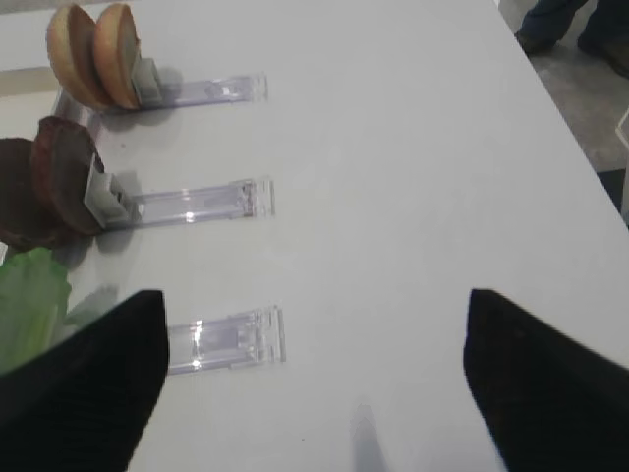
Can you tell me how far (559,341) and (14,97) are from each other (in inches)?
22.18

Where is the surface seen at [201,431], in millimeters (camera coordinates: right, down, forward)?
(-71, 130, 298)

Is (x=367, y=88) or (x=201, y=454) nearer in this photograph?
(x=201, y=454)

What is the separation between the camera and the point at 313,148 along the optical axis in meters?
0.438

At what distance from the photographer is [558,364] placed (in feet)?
0.270

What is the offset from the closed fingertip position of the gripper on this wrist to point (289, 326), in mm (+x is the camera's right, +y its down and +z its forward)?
(-19, 49, 213)

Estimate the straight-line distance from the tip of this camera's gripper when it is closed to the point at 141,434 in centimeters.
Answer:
4.7

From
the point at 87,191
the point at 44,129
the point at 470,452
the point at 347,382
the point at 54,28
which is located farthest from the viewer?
the point at 54,28

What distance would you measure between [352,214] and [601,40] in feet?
5.308

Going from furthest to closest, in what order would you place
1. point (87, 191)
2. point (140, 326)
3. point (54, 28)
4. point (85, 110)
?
point (85, 110), point (54, 28), point (87, 191), point (140, 326)

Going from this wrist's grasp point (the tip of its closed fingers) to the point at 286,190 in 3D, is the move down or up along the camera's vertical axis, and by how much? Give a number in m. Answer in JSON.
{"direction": "up", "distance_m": 0.051}

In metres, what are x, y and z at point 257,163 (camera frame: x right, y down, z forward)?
(-0.054, -0.051, 0.430)

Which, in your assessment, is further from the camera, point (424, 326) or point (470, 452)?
point (424, 326)

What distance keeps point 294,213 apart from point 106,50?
0.702 ft

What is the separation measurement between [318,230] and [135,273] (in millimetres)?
145

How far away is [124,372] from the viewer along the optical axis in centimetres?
9.8

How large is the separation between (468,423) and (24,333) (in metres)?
0.262

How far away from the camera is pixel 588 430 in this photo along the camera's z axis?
7.2cm

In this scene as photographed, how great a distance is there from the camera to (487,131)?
1.438 ft

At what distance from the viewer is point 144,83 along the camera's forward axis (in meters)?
0.456

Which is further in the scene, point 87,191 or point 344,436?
point 87,191

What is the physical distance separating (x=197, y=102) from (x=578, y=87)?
1487 millimetres

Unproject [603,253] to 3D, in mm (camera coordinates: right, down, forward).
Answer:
(211, 24, 357)

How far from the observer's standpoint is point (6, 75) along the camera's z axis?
1.606 ft

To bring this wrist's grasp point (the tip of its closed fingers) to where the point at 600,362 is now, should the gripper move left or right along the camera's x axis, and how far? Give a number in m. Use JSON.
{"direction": "right", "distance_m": 0.049}

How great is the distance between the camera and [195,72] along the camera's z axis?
0.514m

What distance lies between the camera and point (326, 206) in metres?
0.398
